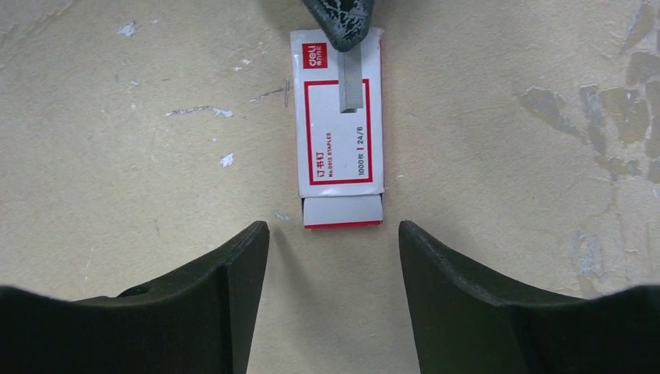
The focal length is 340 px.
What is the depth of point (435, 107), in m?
0.157
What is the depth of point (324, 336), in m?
0.171
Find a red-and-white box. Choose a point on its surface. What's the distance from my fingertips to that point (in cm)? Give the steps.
Where the fingertips would meet: pixel (332, 227), depth: about 15.0 cm
Red-and-white box: pixel (338, 136), depth: about 14.5 cm
Ahead = object depth - fingertip depth = 14.5 - 15.0 = -0.5 cm
Right of the fingertips: about 0.2 cm
Down from the fingertips: about -3.9 cm
Distance = sqrt(ahead^2 + right^2 + down^2) = sqrt((-0.5)^2 + 0.2^2 + (-3.9)^2) = 3.9 cm
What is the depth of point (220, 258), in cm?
9.8
